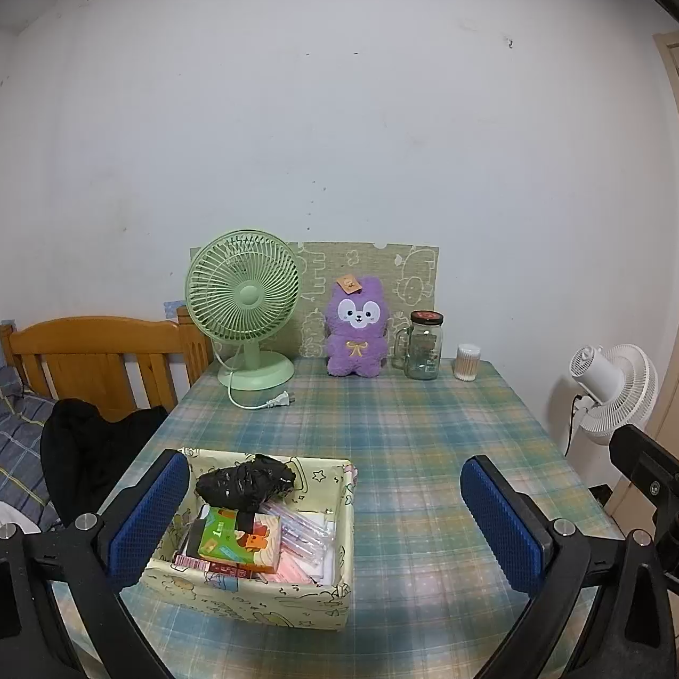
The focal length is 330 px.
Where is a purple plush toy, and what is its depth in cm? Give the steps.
Position in the image: (356, 319)
Edges: (356, 291), (356, 373)
Span in the image = 373 - 291 = 82 px
True span ≈ 17.8 cm
Distance = focal length × true span / span in the image = 330 × 17.8 / 82 = 71.6 cm
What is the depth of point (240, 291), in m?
0.540
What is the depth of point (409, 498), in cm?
39.2
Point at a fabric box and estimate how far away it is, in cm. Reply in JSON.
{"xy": [323, 483], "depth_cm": 33.1}
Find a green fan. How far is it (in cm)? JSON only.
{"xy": [243, 278], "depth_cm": 54.5}
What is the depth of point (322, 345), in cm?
80.6
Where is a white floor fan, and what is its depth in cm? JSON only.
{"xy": [601, 367], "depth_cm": 58.8}
